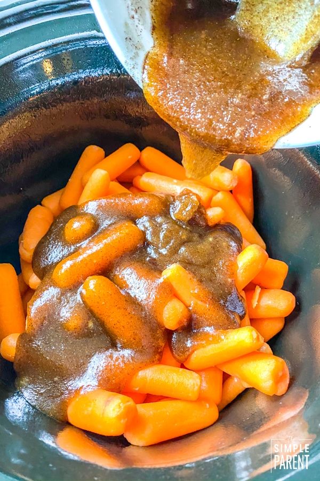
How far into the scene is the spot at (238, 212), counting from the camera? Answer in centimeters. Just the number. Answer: 43.3
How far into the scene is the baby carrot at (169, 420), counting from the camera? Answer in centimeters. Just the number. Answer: 34.5
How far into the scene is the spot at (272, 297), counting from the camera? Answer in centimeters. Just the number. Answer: 39.5
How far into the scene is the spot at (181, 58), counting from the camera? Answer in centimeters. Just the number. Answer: 35.2
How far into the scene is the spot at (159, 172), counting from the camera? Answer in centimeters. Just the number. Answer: 45.7
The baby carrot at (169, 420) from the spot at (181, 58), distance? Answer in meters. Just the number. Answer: 0.190
